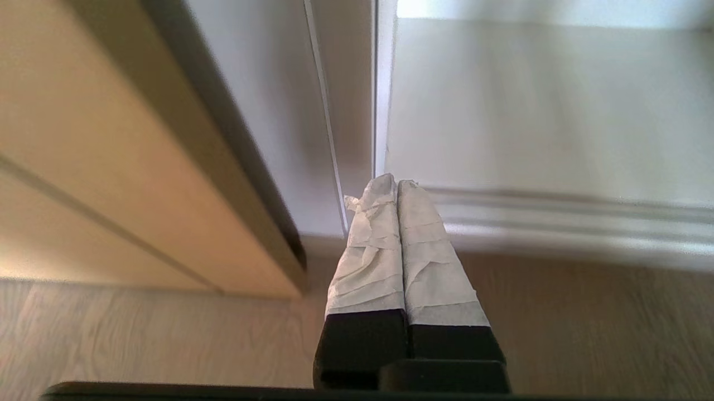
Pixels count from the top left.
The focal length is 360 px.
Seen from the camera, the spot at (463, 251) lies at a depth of 72.1 cm.
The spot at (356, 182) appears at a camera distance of 49.3 cm.
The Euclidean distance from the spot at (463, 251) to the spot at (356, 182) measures 33.4 cm.
